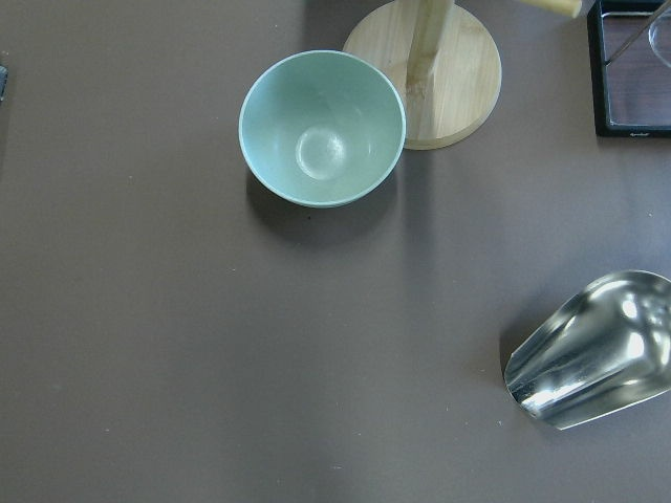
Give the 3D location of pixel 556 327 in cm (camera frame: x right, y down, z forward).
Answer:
(17.4, 6.1, 38.4)

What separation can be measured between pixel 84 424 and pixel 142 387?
5.6 cm

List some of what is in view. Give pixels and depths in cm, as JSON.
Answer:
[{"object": "metal scoop", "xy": [593, 351], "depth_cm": 38.2}]

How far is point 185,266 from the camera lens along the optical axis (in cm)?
42.9

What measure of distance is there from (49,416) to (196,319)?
14.5 centimetres

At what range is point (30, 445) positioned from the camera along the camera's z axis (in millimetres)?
403

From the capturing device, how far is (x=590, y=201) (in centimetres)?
43.2

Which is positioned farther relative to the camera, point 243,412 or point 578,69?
point 578,69

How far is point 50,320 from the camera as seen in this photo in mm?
422

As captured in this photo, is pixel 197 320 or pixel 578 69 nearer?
pixel 197 320

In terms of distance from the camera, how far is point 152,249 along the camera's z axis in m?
0.432

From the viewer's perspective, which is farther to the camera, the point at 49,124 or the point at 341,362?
the point at 49,124

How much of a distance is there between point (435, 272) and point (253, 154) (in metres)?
0.185

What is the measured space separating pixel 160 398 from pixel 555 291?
348 mm

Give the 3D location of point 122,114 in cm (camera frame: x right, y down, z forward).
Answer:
(-20.3, -12.8, 45.9)

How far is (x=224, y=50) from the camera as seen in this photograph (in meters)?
0.469

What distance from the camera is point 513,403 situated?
1.315 ft

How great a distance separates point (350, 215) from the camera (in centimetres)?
43.5
